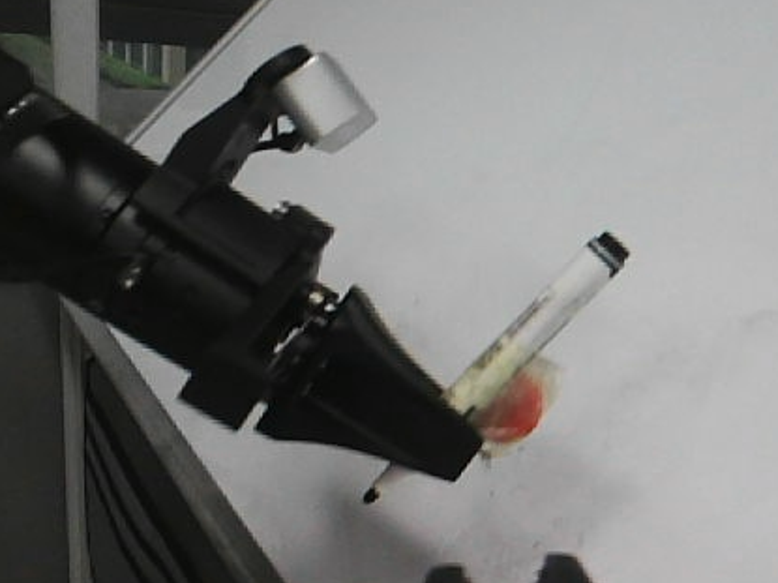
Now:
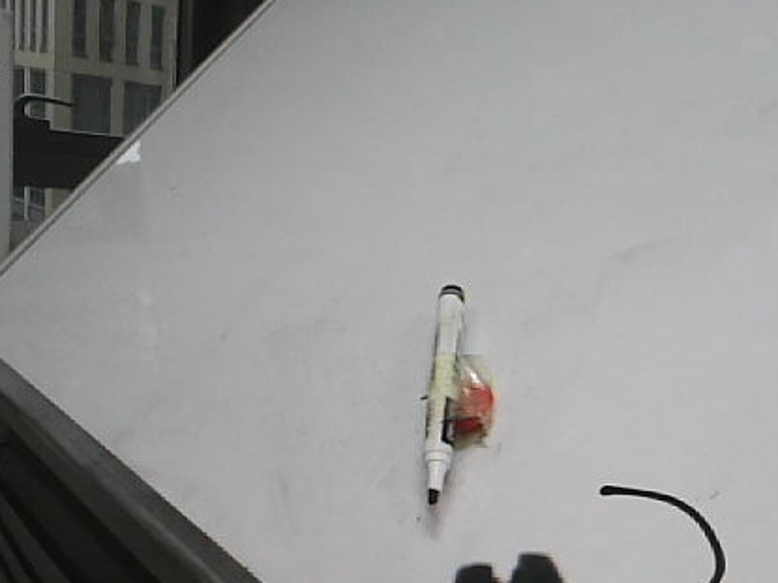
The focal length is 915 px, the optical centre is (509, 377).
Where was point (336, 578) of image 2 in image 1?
out of view
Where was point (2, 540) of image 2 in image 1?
[93, 454]
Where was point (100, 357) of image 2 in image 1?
hidden
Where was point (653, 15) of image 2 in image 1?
out of view
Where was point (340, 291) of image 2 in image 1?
[424, 290]
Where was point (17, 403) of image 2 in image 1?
[98, 353]
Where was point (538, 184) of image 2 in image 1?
[656, 196]
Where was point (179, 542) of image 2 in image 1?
[241, 566]
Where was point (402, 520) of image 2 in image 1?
out of view
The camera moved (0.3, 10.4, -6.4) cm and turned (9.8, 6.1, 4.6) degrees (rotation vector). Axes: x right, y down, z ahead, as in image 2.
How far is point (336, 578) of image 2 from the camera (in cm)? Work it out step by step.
Match in image 1: out of view, so can't triangulate
Estimated depth ≈ 45.0 cm
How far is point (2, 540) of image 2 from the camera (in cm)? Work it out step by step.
Match in image 1: (93, 454)
Lens distortion: small
Without the rotation = (93, 454) rotated by (-9.8, -6.1, -4.6) degrees = (-33, 666)
Parallax in y = 666 - 540 = 126 px
Pixels from centre = 666 - 377 = 289 px
Depth = (focal length * move down - pixels from centre * move ahead) / parallax = (915 * 10.4 - 289 * (-6.4)) / 126 = (9516 - (-1849.6)) / 126 = 11365.6 / 126 = 90.2 cm
